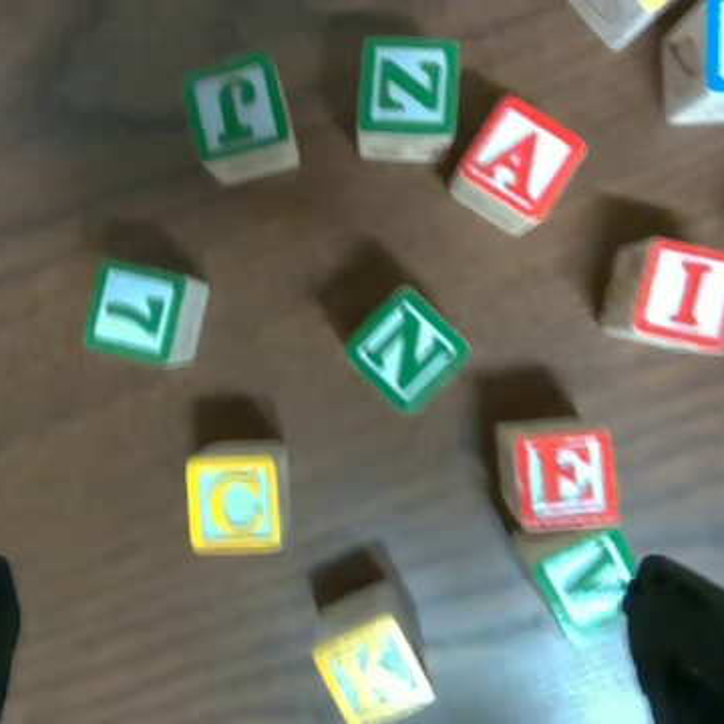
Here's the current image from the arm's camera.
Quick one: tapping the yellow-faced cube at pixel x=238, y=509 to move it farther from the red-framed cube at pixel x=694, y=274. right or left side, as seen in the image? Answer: Right
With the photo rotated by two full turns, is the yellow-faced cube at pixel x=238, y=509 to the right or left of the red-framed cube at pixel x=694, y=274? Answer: Left
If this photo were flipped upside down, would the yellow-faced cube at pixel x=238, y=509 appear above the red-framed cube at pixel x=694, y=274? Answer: Yes
